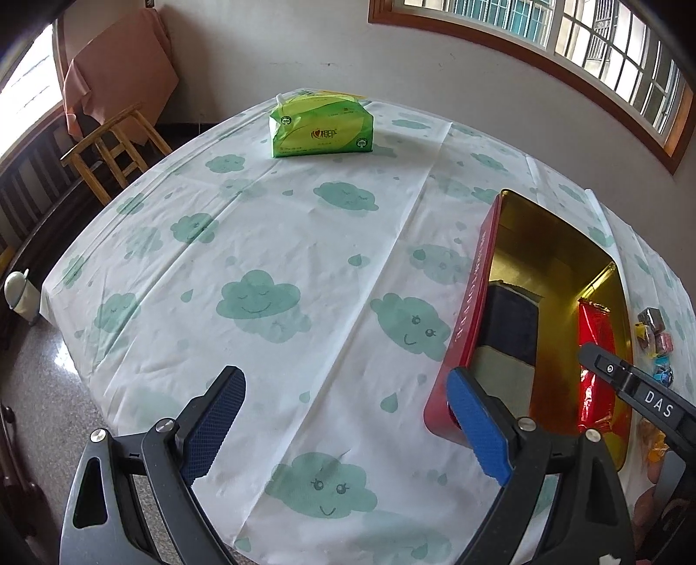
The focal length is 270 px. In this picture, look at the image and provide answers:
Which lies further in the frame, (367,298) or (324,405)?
(367,298)

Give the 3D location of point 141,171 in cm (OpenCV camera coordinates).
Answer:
(-79.2, -47.8, 72.8)

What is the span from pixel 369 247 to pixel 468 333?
0.403ft

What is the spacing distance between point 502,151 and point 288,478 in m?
0.568

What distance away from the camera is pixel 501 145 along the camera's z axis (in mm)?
410

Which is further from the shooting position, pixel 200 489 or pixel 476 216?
pixel 476 216

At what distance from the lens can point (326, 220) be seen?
0.820 feet

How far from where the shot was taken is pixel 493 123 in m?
0.835

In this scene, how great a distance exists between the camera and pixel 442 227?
255 millimetres

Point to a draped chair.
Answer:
[118,69]

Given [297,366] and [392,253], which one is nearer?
[297,366]

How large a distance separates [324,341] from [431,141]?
37.1cm

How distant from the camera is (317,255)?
227 mm

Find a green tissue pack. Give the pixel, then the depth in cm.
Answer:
[322, 126], 28.8 cm

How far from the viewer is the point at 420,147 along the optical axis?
35.1cm

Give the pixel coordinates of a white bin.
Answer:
(20, 295)

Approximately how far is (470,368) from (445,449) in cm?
5.7

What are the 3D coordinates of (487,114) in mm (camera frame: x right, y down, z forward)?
(590, -755, 818)

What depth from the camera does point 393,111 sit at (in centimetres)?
43.9

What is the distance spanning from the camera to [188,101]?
1.356 m

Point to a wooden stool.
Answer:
(108, 152)
